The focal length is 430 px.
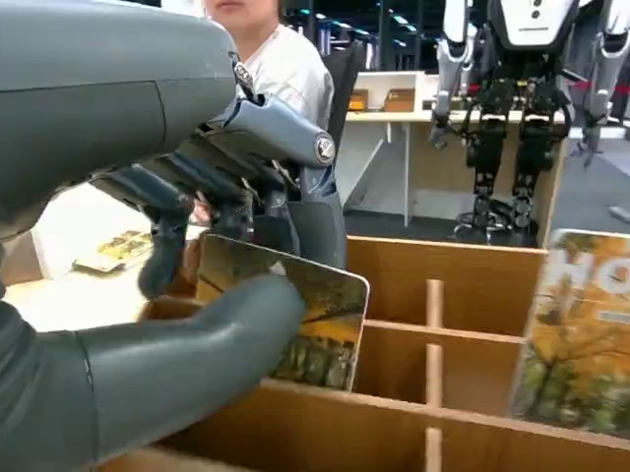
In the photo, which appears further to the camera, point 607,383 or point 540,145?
point 540,145

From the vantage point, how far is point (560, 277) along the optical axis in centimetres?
13.3

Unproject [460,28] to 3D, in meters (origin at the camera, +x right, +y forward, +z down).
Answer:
(0.600, 1.813, -0.865)

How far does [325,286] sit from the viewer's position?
0.427 feet

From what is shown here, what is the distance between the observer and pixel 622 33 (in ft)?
5.527

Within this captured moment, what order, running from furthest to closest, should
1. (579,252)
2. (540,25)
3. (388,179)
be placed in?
(388,179) > (540,25) > (579,252)

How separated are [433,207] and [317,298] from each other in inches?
117.47

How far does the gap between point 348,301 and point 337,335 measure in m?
0.012

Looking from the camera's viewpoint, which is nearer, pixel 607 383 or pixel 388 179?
pixel 607 383

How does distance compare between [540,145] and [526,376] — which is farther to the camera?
[540,145]

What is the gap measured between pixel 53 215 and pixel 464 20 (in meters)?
1.849

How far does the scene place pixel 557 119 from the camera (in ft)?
6.110

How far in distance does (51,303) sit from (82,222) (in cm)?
10.8

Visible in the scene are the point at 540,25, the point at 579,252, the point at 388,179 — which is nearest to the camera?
the point at 579,252

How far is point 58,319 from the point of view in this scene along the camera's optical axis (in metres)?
0.374

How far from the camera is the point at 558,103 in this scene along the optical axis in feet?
6.039

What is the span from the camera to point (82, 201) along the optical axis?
0.468 m

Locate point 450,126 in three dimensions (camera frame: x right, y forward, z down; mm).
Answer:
(637, 2070, -520)

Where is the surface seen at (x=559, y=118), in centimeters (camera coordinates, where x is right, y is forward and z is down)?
(102.9, 186.2, -49.6)

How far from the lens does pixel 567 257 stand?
0.131m

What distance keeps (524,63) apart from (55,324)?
6.600ft

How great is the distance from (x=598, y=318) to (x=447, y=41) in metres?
1.978

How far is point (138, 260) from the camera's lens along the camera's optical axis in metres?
0.481
